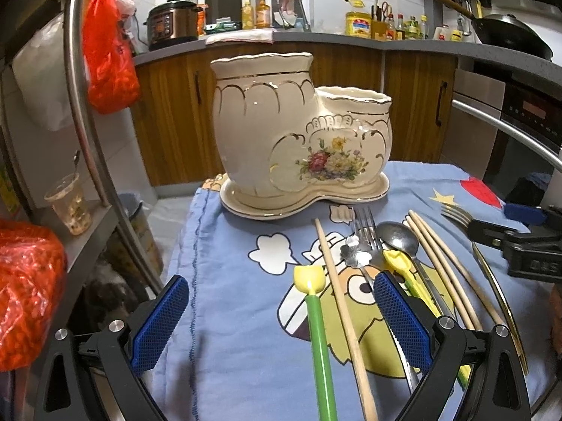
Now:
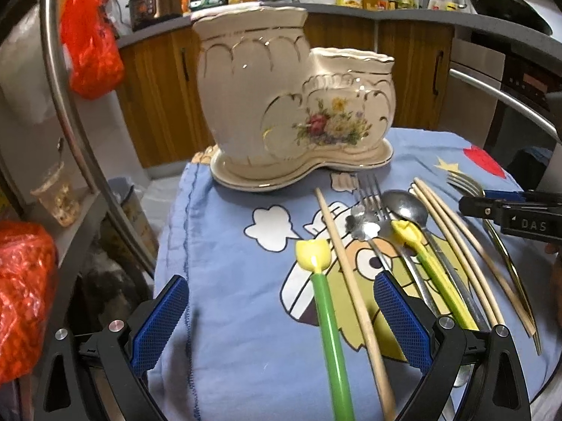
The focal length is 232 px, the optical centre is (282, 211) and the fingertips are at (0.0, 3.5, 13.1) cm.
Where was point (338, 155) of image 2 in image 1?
[337, 189]
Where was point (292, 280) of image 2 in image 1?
[288, 300]
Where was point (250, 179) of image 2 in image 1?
[255, 208]
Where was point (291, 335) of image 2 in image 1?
[285, 347]
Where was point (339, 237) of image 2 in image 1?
[333, 264]
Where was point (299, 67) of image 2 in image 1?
[303, 109]
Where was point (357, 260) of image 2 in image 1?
[348, 285]
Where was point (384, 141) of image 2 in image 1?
[382, 175]
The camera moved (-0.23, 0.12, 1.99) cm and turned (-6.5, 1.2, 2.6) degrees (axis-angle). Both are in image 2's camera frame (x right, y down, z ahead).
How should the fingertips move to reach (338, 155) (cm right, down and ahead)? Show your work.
Same point in image 1: (337, 189)
Lens distortion: small
Corrected for the turn = (337, 189) rotated by (6.5, -1.2, -2.6) degrees = (331, 160)
Disparity in x = 331 - 338 = -7 px, too small to triangulate
Depth ≈ 19.9 cm
Right of the camera ≈ 5.0 cm
Down from the camera ≈ -5.0 cm
From the fingertips = (right, down, depth) - fingertips = (5.0, -5.0, 19.9) - (0.0, 3.5, 13.1) = (5.0, -8.5, 6.8) cm
Between the fingers? no
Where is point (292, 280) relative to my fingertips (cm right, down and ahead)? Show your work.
Same point in image 1: (288, 300)
Lens distortion: small
Corrected for the turn = (288, 300) rotated by (6.5, -1.2, -2.6) degrees = (286, 271)
Disparity in y = 271 - 280 = -9 px, too small to triangulate
Depth ≈ 14.2 cm
Right of the camera ≈ 0.6 cm
Down from the camera ≈ 4.4 cm
From the fingertips = (right, down, depth) - fingertips = (0.6, 4.4, 14.2) - (0.0, 3.5, 13.1) = (0.6, 0.9, 1.1) cm
Between the fingers? maybe
